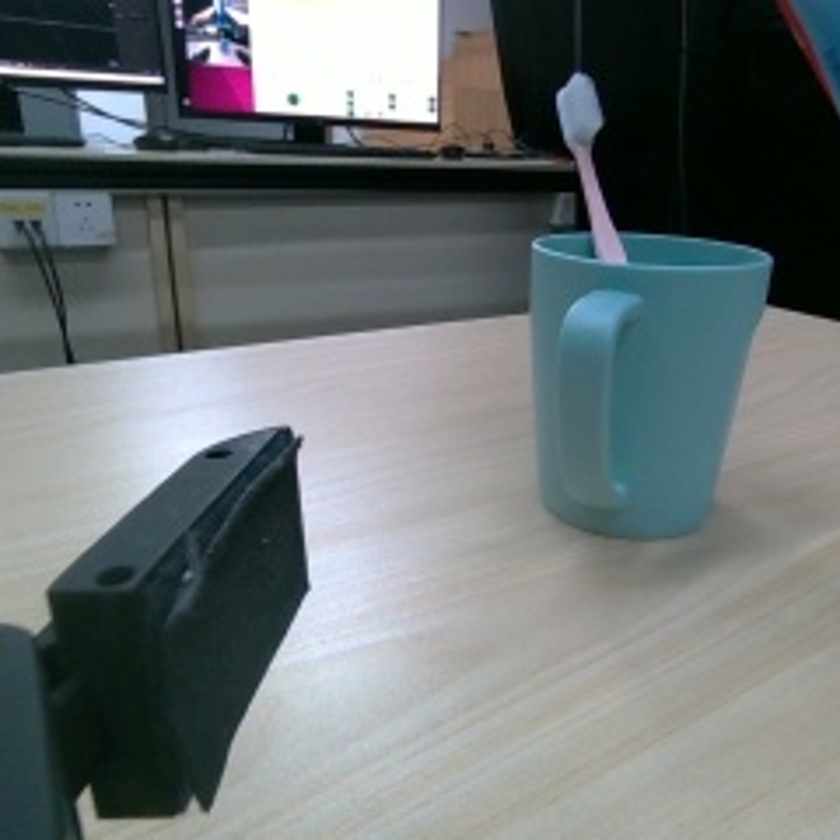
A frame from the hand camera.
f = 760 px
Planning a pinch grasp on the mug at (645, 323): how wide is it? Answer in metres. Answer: It measures about 0.071 m.
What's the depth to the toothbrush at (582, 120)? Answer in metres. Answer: It's about 0.311 m away.
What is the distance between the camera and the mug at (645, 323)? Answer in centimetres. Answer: The camera is 24.1 cm from the mug at (645, 323).
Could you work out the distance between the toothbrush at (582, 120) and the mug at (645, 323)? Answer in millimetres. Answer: Roughly 117 mm in a straight line.
